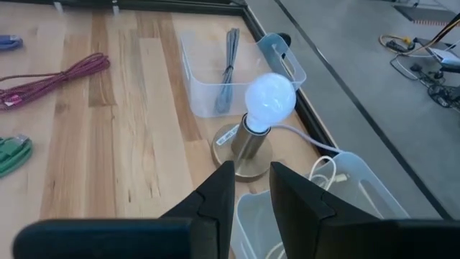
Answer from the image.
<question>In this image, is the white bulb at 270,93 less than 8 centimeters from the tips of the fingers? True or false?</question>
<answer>false</answer>
